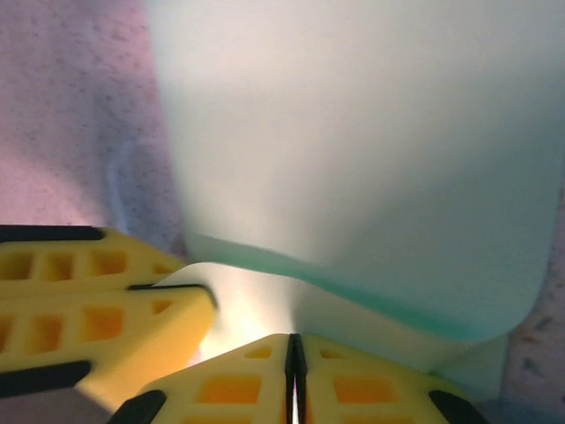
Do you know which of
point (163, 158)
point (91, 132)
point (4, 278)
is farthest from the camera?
point (91, 132)

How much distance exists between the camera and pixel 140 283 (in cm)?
10.4

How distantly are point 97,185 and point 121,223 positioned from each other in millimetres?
24

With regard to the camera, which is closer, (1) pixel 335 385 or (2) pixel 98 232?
(1) pixel 335 385

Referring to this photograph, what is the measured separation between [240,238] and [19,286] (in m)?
0.06

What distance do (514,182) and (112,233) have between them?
0.352ft

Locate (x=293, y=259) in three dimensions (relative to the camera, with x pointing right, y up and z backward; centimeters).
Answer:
(0.3, -1.1, -8.9)

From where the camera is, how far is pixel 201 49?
0.09m

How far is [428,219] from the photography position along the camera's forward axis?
6.2 cm

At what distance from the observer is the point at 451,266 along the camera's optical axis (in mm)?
61

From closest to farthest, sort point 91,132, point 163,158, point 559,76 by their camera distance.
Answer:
point 559,76 → point 163,158 → point 91,132

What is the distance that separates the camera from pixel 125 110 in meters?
0.13

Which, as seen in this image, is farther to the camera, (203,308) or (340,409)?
(203,308)

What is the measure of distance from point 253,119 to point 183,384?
5.7 cm

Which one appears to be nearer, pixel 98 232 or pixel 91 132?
pixel 98 232

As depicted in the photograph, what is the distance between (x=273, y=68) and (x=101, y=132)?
102mm

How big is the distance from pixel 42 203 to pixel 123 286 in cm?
19.2

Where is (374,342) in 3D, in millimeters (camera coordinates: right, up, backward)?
(19, -27, -76)

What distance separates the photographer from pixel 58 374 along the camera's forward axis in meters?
0.08

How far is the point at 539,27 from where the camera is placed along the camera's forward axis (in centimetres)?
4.6

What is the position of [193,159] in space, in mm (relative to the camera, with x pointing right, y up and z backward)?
(-26, 15, -108)

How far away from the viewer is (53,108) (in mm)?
186

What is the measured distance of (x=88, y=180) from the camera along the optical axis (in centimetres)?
17.5
